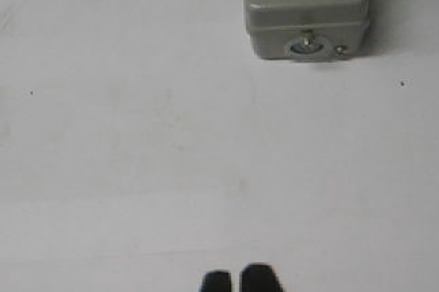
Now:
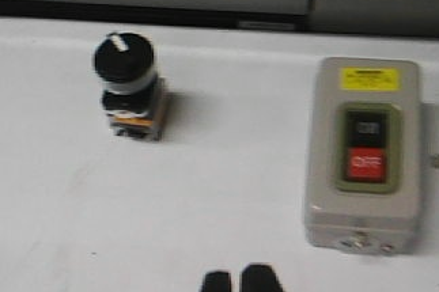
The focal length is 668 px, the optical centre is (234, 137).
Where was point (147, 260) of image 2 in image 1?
[89, 93]
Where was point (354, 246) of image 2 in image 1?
[305, 51]
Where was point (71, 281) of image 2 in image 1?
[12, 124]
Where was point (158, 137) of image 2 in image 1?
out of view
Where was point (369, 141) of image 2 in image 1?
out of view
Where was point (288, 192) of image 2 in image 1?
[231, 7]
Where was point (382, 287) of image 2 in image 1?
[336, 88]
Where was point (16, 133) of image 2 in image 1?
out of view
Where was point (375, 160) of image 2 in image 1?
out of view
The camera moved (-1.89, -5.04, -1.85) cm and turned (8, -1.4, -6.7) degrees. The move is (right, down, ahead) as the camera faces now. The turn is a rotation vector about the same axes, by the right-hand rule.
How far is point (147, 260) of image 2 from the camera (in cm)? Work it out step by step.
Match in image 1: (89, 93)
Lens distortion: small
Corrected for the turn = (89, 93) rotated by (-8, 1.4, 6.7) degrees = (107, 171)
Parallax in y = 171 - 260 = -89 px
Pixels from centre = 171 - 137 = 34 px
Depth = (focal length * move down - pixels from centre * move ahead) / parallax = (668 * (-5.04) - 34 * (-1.85)) / (-89) = (-3366.72 - (-62.9)) / (-89) = -3303.82 / (-89) = 37.1 cm
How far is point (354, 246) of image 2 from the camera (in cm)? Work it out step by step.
Match in image 1: (305, 51)
Lens distortion: small
Corrected for the turn = (305, 51) rotated by (-8, 1.4, 6.7) degrees = (325, 154)
Parallax in y = 154 - 246 = -92 px
Pixels from centre = 154 - 137 = 17 px
Depth = (focal length * move down - pixels from centre * move ahead) / parallax = (668 * (-5.04) - 17 * (-1.85)) / (-92) = (-3366.72 - (-31.45)) / (-92) = -3335.27 / (-92) = 36.3 cm
